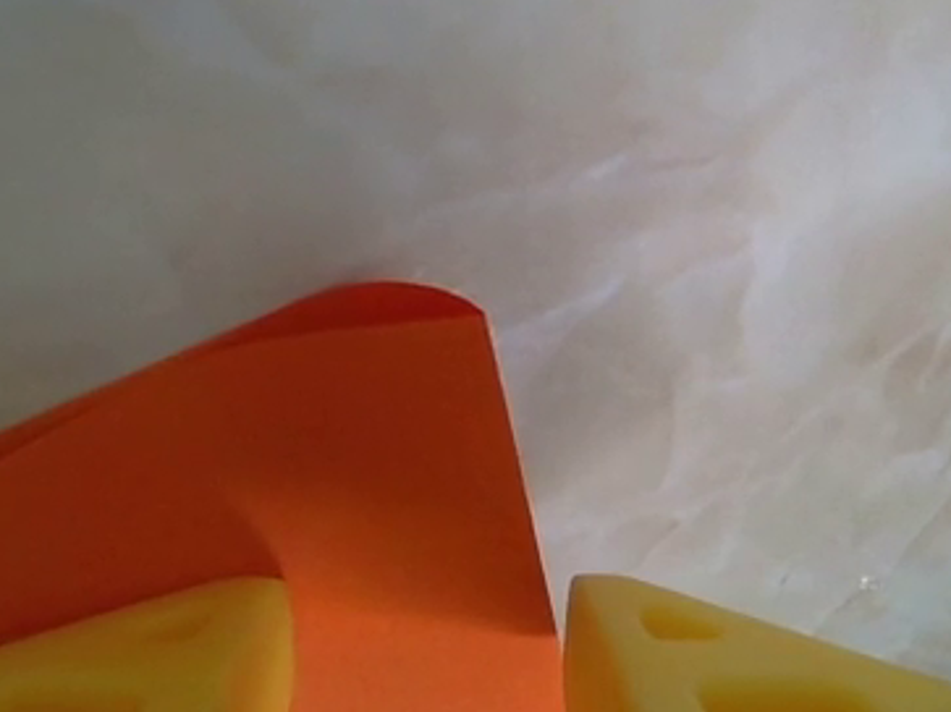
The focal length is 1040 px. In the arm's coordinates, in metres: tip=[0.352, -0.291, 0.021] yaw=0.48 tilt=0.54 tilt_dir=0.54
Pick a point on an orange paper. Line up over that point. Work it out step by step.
Orange paper: pixel (328, 446)
Going straight down, the gripper lands at: (407, 603)
Error right in the image ≈ -0.007 m
Error up in the image ≈ 0.019 m
Image right, in the arm's axes = (cos(yaw), sin(yaw)) = (cos(0.48), sin(0.48)) = (0.887, 0.462)
Image up, in the arm's axes = (-sin(yaw), cos(yaw)) = (-0.462, 0.887)
Move = error right × image right + error up × image up = -0.007 × (0.887, 0.462) + 0.019 × (-0.462, 0.887) = (-0.015, 0.014) m
Goal = tip + move = (0.352, -0.291) + (-0.015, 0.014) = (0.337, -0.277) m
Length of the move = √((-0.015)² + 0.014²) = 0.021 m
Lined up before moving (within 0.02 m)? 0.021 ≥ 0.02, so no
